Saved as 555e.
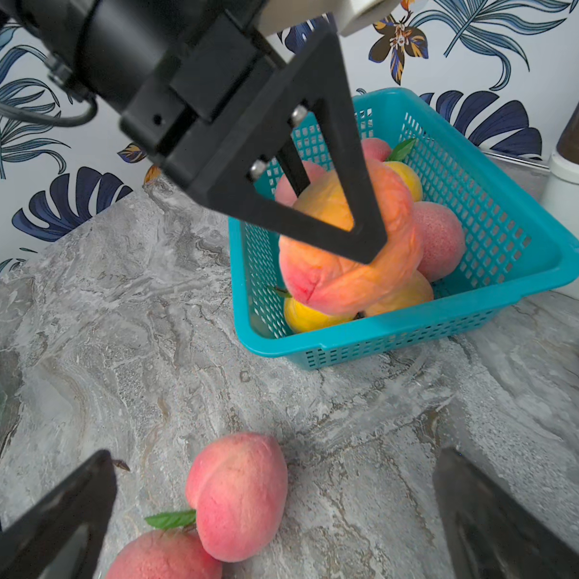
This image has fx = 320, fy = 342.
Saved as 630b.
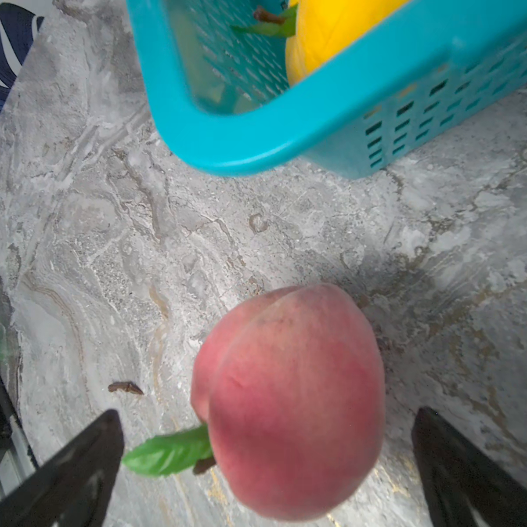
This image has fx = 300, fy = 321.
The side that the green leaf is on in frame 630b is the left.
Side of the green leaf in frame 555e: left.
